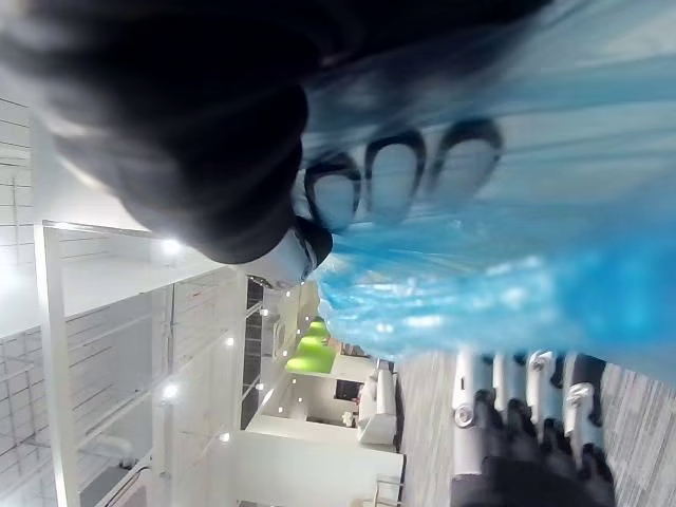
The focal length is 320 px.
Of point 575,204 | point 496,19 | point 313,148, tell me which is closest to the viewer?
point 496,19

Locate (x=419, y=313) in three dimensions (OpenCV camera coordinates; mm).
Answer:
(44, 24, 155)

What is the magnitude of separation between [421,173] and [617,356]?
114 millimetres

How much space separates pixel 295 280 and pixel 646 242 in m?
0.11

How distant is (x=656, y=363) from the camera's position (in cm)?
11.6

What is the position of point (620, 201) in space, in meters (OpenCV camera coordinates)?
(0.104, -0.023, 0.112)

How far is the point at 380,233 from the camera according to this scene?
114 millimetres

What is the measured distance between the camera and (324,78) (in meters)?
0.07

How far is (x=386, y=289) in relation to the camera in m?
0.14

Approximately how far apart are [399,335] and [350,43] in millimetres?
134

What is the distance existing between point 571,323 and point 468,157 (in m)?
0.09

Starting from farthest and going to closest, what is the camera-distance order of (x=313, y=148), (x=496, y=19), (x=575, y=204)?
1. (x=575, y=204)
2. (x=313, y=148)
3. (x=496, y=19)

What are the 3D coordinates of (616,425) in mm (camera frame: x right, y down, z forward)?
(857, 478, 932)

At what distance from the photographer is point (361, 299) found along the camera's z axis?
155 millimetres

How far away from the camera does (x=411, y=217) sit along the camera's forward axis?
11.1cm

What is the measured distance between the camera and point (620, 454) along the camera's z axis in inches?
35.34

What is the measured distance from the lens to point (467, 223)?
0.407 feet

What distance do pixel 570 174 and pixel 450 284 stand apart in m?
0.06

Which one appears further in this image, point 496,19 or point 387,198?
point 387,198

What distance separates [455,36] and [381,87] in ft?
0.06

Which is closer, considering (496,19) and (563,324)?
(496,19)

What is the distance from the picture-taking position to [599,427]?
188mm

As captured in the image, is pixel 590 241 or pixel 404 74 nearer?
pixel 404 74
